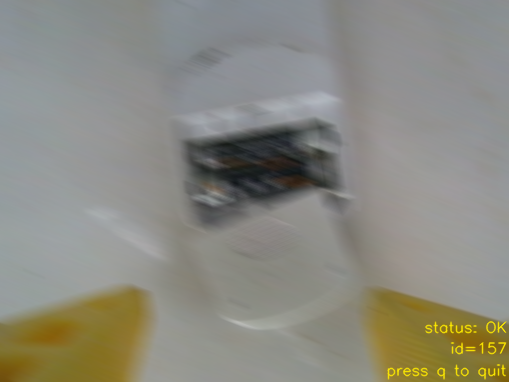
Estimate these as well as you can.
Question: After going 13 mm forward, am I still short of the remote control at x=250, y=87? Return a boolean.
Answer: True

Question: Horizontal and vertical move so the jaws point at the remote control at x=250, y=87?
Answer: 2 mm to the left; 58 mm up

